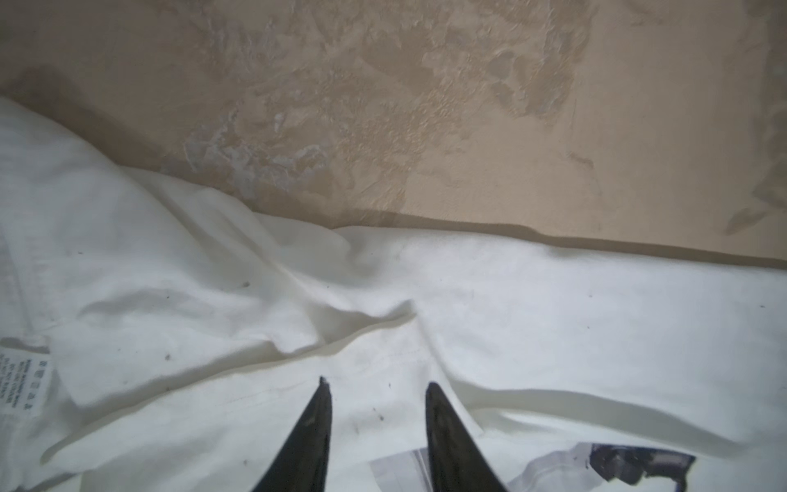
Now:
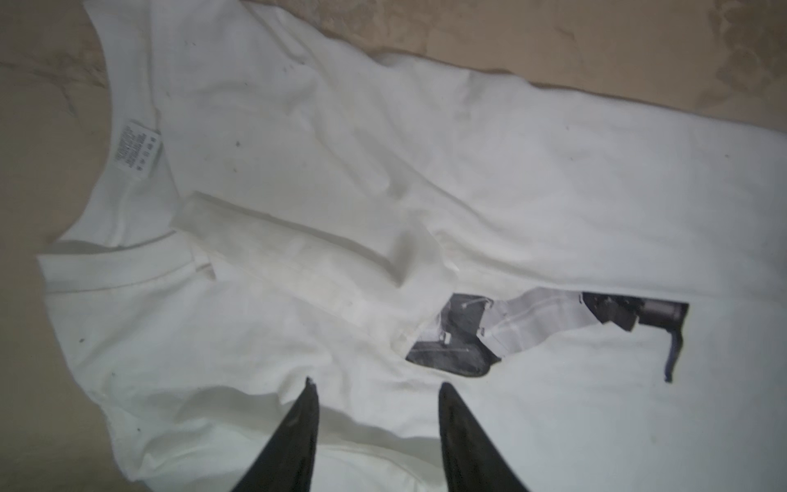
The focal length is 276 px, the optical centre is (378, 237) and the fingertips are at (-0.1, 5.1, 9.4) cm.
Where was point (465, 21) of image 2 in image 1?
[455, 158]
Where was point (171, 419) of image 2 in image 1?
out of view
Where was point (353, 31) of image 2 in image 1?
[304, 187]
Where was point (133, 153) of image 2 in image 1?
[15, 387]
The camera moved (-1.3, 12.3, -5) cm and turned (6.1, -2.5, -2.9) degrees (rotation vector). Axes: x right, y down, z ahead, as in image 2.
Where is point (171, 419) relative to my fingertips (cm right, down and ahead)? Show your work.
Same point in image 1: out of view, so can't triangulate
Estimated depth ~ 19.8 cm
Right of the camera ~ -14.9 cm
Down from the camera ~ 12.2 cm
Offset = (right, down, depth) - fingertips = (-14.9, 12.2, 19.8) - (-0.1, 5.1, 9.4) = (-14.8, 7.1, 10.4) cm
Between the fingers? no
